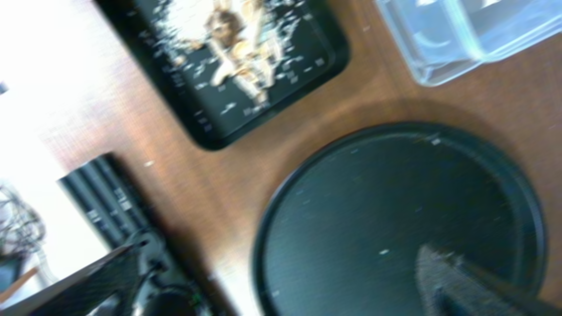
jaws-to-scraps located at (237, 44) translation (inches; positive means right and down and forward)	(-1.9, -1.9, 10.0)
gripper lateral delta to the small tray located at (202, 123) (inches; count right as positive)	-3.6
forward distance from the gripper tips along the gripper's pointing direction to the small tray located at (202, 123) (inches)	9.6
